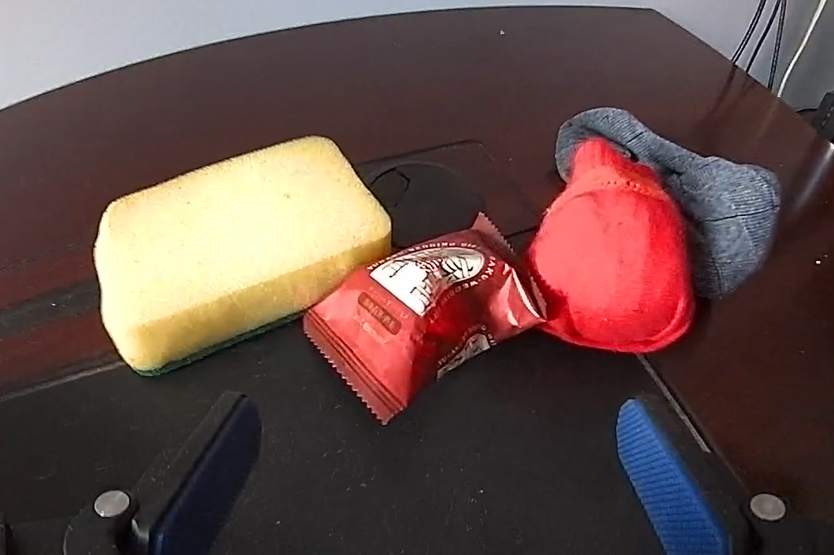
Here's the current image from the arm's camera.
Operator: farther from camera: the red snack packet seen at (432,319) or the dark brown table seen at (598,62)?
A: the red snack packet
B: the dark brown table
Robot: B: the dark brown table
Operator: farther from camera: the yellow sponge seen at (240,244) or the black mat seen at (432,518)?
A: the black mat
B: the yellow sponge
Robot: B: the yellow sponge
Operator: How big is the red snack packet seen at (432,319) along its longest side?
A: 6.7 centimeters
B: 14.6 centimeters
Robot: A: 6.7 centimeters
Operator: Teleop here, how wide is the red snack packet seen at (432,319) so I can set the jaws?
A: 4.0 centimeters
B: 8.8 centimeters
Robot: A: 4.0 centimeters
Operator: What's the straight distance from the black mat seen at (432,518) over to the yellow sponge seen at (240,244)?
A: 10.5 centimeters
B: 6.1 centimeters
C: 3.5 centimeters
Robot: A: 10.5 centimeters
